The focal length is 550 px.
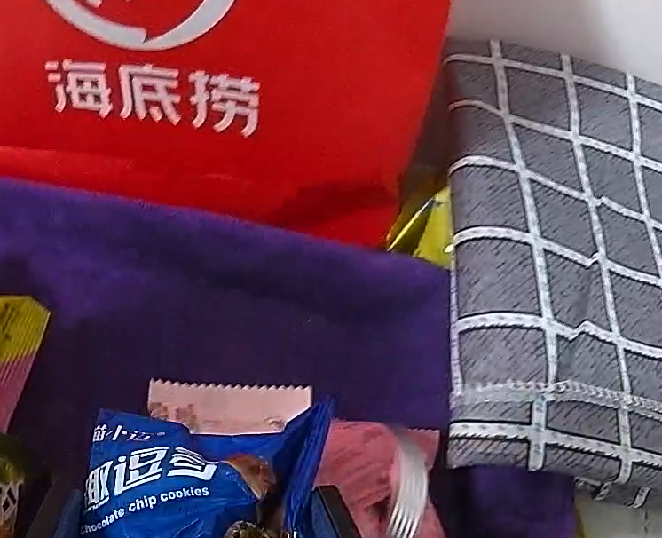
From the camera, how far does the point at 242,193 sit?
24.5cm

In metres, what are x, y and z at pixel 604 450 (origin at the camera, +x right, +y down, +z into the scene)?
(0.107, 0.061, 0.181)

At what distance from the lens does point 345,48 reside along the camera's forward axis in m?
0.19

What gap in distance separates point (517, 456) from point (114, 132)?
8.32 inches

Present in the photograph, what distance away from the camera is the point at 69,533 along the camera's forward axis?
0.09 meters

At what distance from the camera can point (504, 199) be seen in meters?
0.23

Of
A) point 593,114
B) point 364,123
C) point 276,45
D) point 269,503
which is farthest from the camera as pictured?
point 593,114

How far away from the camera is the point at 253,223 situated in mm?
255

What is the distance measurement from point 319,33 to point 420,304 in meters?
0.12

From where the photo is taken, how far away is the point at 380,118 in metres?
0.21

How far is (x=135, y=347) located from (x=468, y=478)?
152 millimetres

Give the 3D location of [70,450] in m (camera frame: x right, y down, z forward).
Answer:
(-0.102, 0.071, 0.189)

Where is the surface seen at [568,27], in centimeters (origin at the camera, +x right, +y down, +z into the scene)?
(15.0, -14.7, 28.6)

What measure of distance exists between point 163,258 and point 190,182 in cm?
3.8

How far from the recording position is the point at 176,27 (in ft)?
0.61

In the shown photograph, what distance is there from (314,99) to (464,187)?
8.0 cm

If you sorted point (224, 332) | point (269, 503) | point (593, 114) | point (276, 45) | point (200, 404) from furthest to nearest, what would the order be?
point (593, 114) > point (224, 332) > point (276, 45) > point (200, 404) > point (269, 503)

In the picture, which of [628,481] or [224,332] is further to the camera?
[224,332]

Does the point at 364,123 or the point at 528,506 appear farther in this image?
the point at 364,123

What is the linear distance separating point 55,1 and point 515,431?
235 mm

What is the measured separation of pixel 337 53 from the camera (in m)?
0.19

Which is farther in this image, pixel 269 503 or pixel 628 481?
pixel 628 481

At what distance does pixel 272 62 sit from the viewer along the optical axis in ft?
0.64
